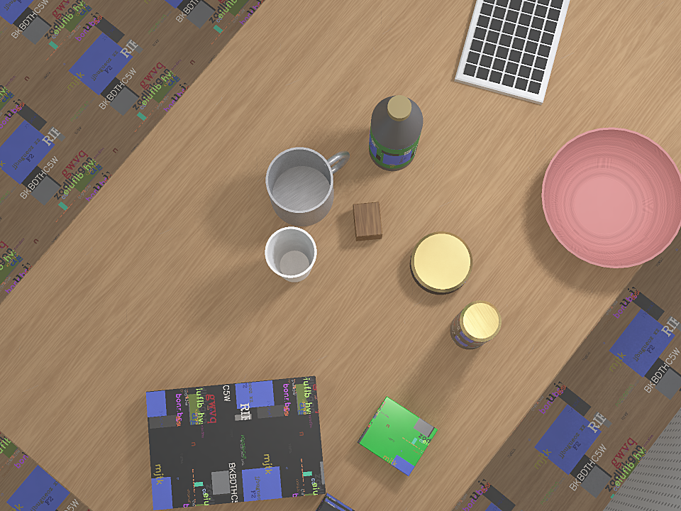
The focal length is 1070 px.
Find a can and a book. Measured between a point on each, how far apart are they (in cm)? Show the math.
Can: pixel (440, 262), depth ≈ 146.2 cm
Book: pixel (235, 443), depth ≈ 142.9 cm
Gap in the image plane ≈ 36.8 cm
Depth gap = 146.2 - 142.9 = 3.3 cm
Total distance = sqrt(gap in the image plane^2 + depth gap^2) = sqrt(36.8^2 + 3.3^2) = 36.9 cm
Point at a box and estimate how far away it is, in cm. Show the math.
Position in the image: (397, 436)
Opposite edges: (372, 419), (423, 452)
Apparent size = sqrt((423 - 372)^2 + (452 - 419)^2) = 61 px
Actual size ≈ 8.1 cm
Distance from the camera = focal length * actual size / apparent size = 1070 * 8.1 / 61 = 142.1 cm
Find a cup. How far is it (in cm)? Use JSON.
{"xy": [291, 253], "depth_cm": 149.6}
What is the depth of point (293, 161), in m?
1.486
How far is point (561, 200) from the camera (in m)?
1.501
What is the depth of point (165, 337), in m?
1.481
